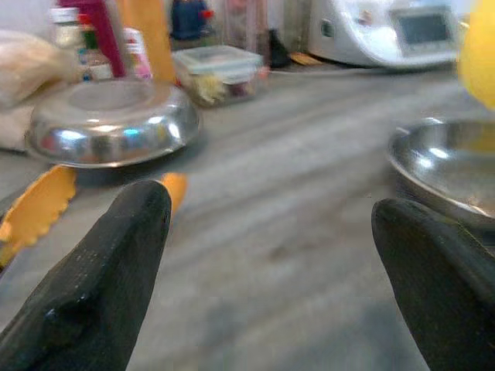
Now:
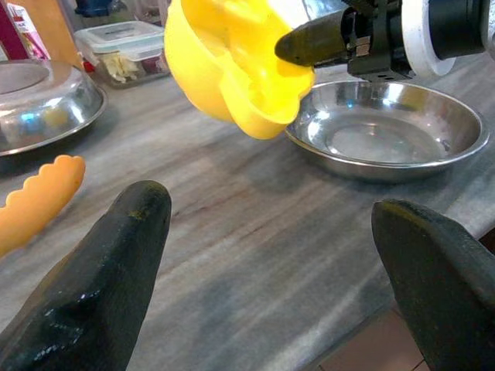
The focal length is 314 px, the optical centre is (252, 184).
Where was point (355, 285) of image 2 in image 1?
out of view
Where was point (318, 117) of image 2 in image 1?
[428, 155]
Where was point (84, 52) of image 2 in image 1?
[177, 72]
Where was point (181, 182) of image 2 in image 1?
[280, 213]
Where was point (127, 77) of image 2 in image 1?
[215, 98]
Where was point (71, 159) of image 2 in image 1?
[177, 178]
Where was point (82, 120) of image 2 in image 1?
[178, 139]
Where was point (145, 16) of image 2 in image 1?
[237, 42]
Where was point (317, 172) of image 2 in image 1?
hidden
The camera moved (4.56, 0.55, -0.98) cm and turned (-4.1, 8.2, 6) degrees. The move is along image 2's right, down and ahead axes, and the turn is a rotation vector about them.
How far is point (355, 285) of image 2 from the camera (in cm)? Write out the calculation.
Match in image 1: out of view, so can't triangulate
Depth by eye ≈ 16.9 cm
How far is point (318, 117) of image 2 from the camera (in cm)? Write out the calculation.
Match in image 1: (428, 155)
Lens distortion: small
Without the rotation = (428, 155) rotated by (4.1, -8.2, -6) degrees = (370, 120)
Disparity in x = 370 − 318 = 52 px
Pixels from centre = 370 − 252 = 118 px
Depth = (focal length × move right − pixels from centre × move ahead) ÷ disparity = (314 × 4.56 − 118 × (-0.98)) ÷ 52 = (1431.84 − (-115.64)) ÷ 52 = 1547.48 ÷ 52 = 29.8 cm
